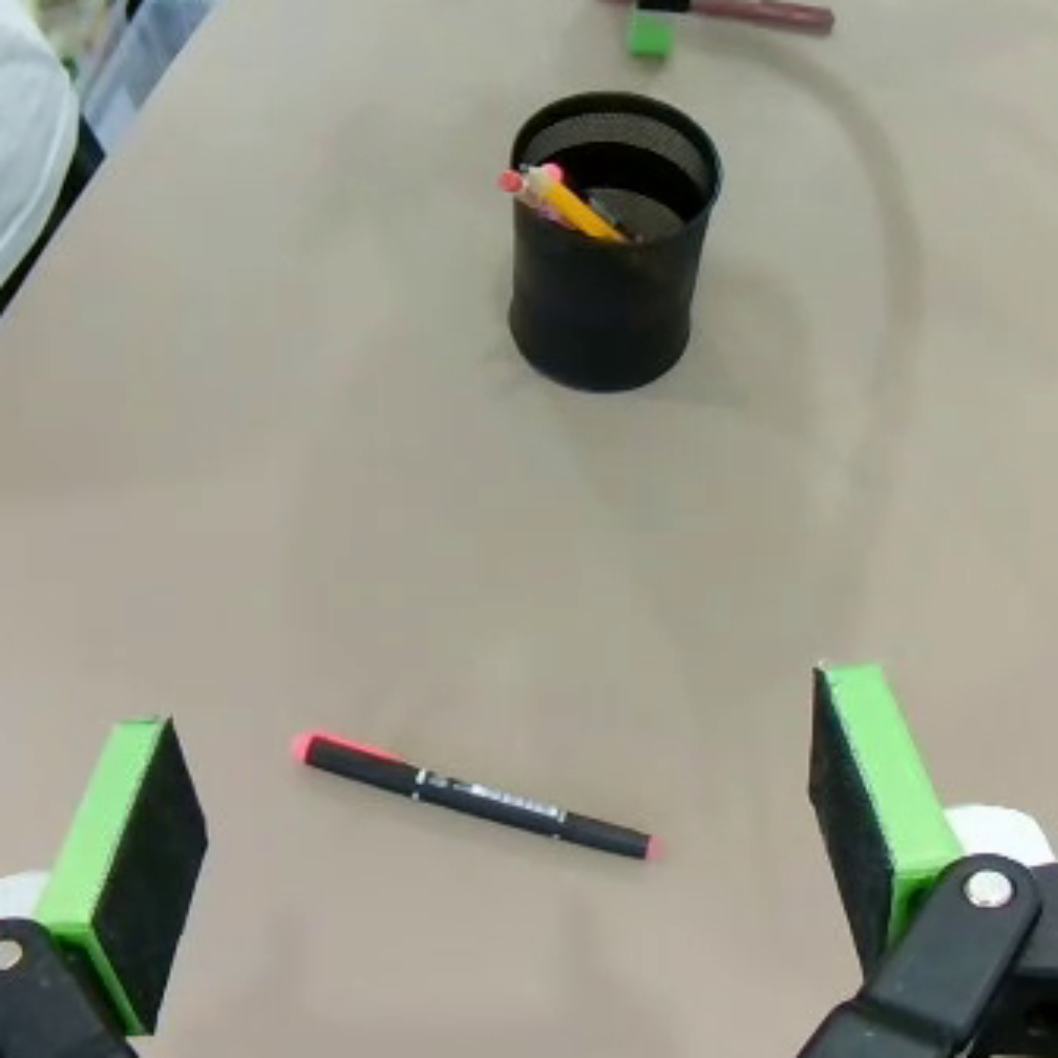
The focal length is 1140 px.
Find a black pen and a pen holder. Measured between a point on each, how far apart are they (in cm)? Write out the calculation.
Black pen: pixel (480, 795), depth ~ 39.3 cm
Pen holder: pixel (609, 256), depth ~ 42.3 cm
Offset in the image plane ~ 20.1 cm
Depth offset = 42.3 - 39.3 = 3.0 cm
Straight-line distance = sqrt(offset in the image plane**2 + depth offset**2) = sqrt(20.1**2 + 3.0**2) = 20.3 cm
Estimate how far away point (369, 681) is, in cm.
42.9
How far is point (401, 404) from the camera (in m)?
0.496
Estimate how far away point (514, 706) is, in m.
0.422
